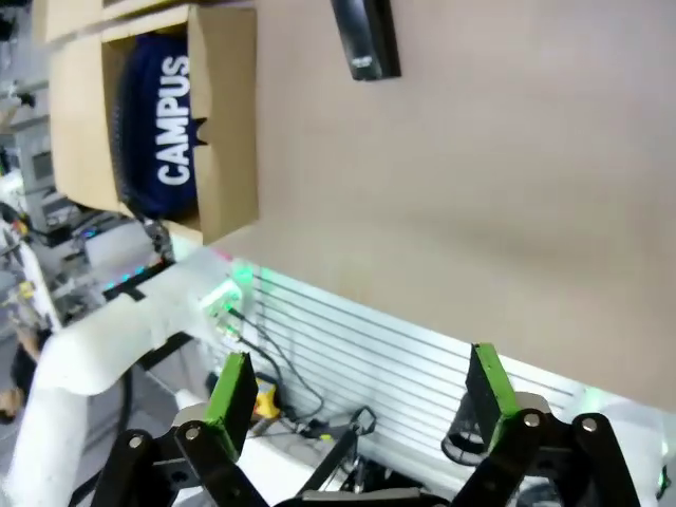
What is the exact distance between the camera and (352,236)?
0.386 m

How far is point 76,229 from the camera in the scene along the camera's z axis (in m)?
1.908

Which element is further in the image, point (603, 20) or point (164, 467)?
point (603, 20)

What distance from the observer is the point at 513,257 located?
30.6 centimetres

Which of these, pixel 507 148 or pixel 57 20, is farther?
pixel 57 20

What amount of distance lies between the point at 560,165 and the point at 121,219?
249.3 centimetres

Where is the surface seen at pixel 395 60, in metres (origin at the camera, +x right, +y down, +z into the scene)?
(0.046, -0.163, 0.280)

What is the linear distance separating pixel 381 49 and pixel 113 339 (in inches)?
21.42

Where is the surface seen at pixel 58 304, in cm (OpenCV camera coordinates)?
(-183.5, 27.7, 205.0)

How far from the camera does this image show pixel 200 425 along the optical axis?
9.5 cm

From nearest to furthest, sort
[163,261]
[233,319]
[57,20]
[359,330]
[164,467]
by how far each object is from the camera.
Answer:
[164,467]
[57,20]
[359,330]
[233,319]
[163,261]

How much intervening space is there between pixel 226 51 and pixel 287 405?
0.734m

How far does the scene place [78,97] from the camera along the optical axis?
0.405m

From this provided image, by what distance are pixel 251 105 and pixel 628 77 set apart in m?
0.349

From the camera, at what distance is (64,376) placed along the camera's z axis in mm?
463

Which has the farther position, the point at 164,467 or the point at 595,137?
the point at 595,137

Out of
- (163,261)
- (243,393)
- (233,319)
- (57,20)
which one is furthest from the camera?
(163,261)

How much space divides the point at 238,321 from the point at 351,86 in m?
0.569

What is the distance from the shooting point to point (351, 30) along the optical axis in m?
0.253

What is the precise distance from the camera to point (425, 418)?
2.089 feet

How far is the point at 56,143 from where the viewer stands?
0.480 m

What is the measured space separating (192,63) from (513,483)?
36.2 centimetres

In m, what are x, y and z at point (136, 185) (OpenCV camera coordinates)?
(-0.222, -0.085, 0.379)
